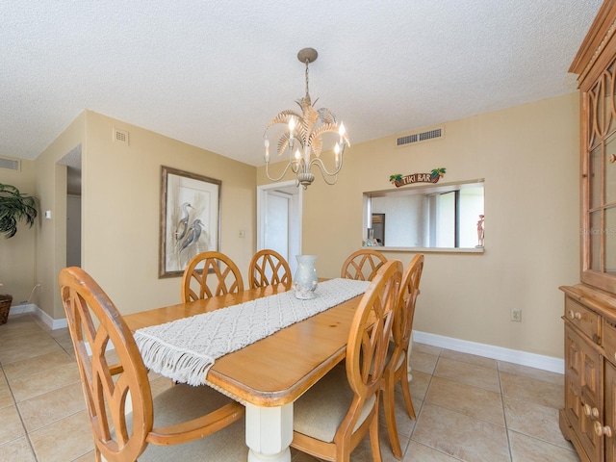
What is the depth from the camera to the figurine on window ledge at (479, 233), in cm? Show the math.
Edge pixels: (480, 214), (479, 247)
Actual span parallel to the image plane ≈ 33.2 cm
Span in pixels = √((480 - 479)² + (247 - 214)²) = 33 px
Focal length ≈ 260 px
Depth = focal length × actual span / span in pixels = 260 × 33.2 / 33 = 261.6 cm
